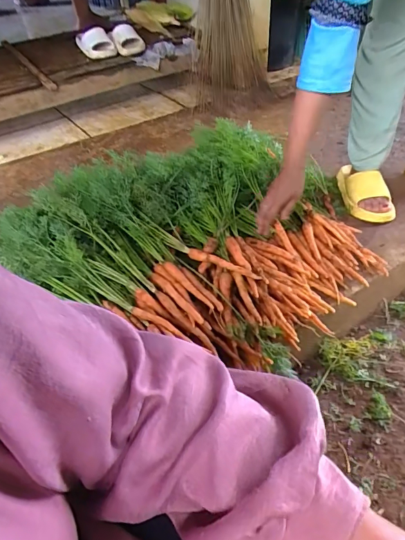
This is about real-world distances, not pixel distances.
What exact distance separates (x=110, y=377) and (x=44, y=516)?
99 millimetres

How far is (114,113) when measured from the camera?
5.242 feet

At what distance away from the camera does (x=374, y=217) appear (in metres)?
1.049

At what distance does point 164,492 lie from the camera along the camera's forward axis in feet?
1.029

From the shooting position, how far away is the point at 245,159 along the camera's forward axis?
106.0cm

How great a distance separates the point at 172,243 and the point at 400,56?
666 mm

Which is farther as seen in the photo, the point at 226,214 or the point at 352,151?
the point at 352,151

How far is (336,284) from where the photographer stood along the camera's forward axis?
86.8 centimetres

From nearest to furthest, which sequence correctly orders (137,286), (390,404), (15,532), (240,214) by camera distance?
1. (15,532)
2. (137,286)
3. (390,404)
4. (240,214)

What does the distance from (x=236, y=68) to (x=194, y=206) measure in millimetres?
974

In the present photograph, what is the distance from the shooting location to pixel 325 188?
116.4cm

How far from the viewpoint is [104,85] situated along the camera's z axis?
144.6cm

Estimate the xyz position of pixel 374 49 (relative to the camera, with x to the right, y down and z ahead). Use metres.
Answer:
(0.378, -0.487, 0.896)

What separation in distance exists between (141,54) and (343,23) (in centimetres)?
100.4

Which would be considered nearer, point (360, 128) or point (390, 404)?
point (390, 404)

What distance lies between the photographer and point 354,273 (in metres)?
0.889

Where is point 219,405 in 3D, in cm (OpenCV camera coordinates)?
(1.3, 10.5, 31.7)

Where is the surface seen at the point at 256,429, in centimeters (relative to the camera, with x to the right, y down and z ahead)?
(4.3, 12.8, 32.4)

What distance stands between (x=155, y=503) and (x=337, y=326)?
697mm

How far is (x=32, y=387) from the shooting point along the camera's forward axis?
0.248 metres

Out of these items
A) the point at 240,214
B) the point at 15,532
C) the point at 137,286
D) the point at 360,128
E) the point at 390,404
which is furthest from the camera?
the point at 360,128

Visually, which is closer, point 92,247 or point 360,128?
point 92,247

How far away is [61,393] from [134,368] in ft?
0.261
